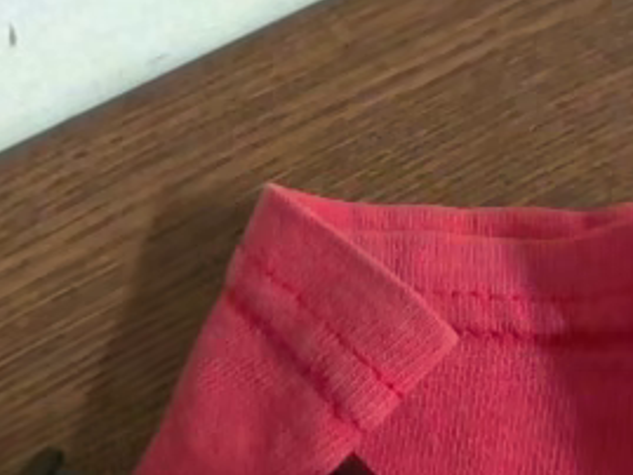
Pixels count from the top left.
How far is the point at (290,135) from me, looking through this camera? -> That's 12.6 cm.
Find out if the point at (325,436) is farther than 4 cm from the camera
Yes or no? -> Yes.
At what distance from the camera does the point at (168,426) appear? -> About 10.3 cm from the camera.
Is the point at (596,426) less than 5 cm away from where the picture was taken? Yes or no? -> No.
From the camera, how far is the point at (554,447)? -> I'd estimate 10.6 cm.
What is the depth value of the point at (476,422)? -> It's roughly 10.7 cm from the lens.
